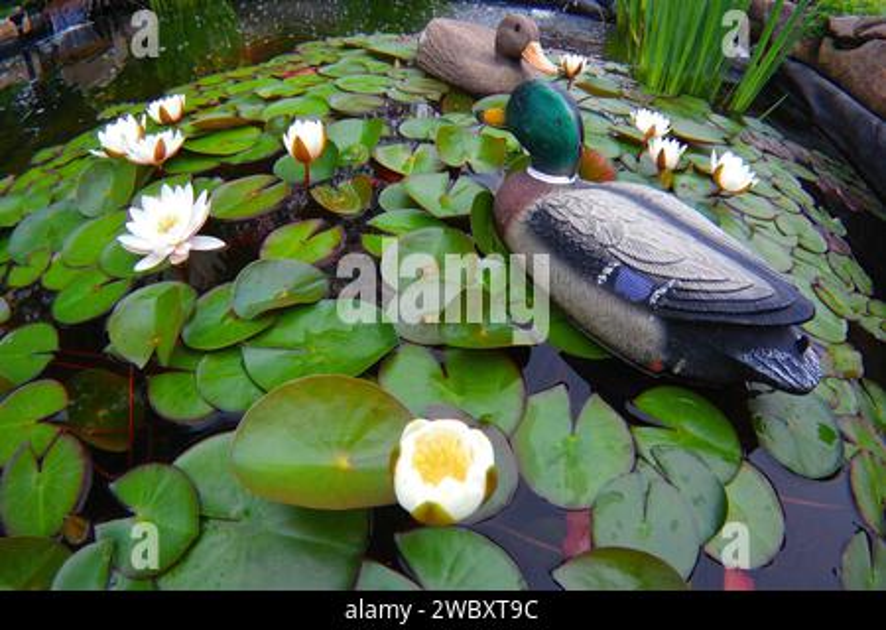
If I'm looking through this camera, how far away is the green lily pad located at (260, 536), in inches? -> About 18.9 inches.
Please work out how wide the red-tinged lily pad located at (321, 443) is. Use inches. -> About 5.3 inches.
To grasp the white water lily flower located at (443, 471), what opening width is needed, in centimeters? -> About 6.8 centimeters.
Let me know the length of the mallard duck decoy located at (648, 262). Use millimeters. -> About 365 millimeters.
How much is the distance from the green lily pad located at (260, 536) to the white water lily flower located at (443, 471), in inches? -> About 6.3 inches.
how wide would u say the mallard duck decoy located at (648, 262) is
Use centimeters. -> About 14.6 centimeters.
